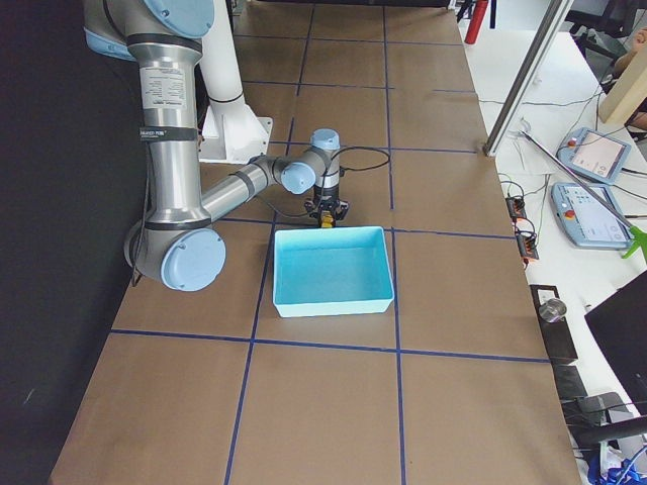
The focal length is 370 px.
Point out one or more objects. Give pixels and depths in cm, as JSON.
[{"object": "steel cup", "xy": [552, 310], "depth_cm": 108.6}, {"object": "black power strip", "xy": [526, 241], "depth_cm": 128.5}, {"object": "red fire extinguisher", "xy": [471, 35], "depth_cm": 209.5}, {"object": "silver rod white stand", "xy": [637, 237], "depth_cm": 125.0}, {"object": "aluminium frame post", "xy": [555, 15], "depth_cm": 101.6}]
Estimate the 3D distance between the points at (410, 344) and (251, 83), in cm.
133.5
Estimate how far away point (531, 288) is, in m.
1.141
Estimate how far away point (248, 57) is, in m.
1.851
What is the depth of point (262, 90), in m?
1.692
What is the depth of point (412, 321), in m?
1.057
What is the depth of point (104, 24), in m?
0.623
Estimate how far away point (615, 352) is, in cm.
91.9
